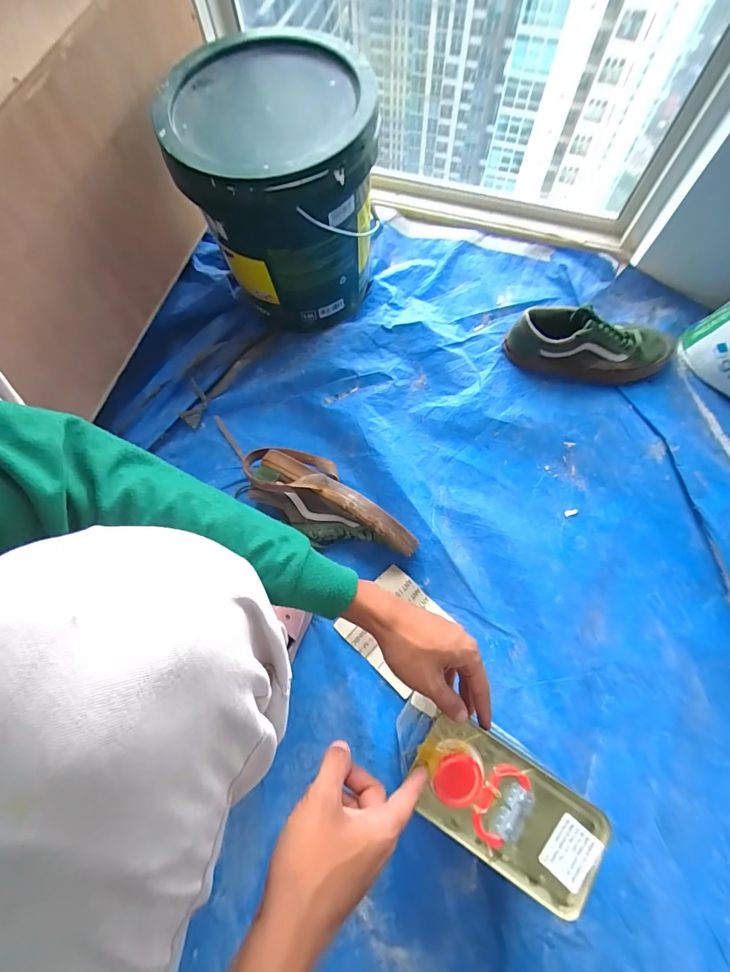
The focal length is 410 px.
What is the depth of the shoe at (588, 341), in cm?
73.0
